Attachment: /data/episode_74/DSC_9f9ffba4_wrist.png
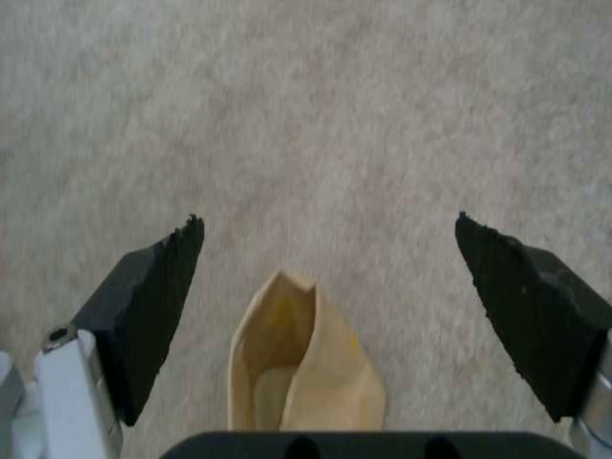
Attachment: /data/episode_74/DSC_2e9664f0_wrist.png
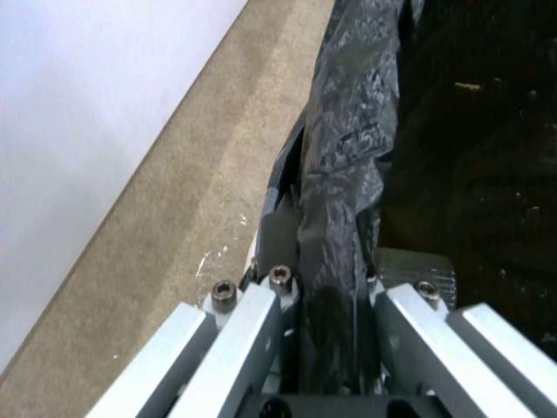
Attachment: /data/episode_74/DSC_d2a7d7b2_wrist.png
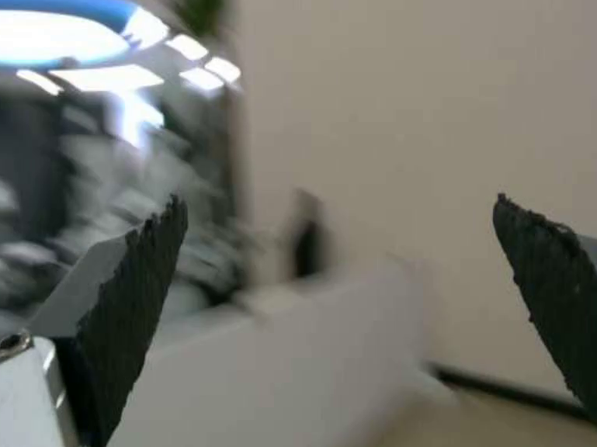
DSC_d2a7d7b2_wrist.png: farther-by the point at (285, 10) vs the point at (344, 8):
0.282 meters
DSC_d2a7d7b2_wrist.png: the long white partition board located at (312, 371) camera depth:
1.066 meters
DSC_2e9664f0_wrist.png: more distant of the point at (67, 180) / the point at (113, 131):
the point at (113, 131)
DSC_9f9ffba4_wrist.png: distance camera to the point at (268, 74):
0.358 meters
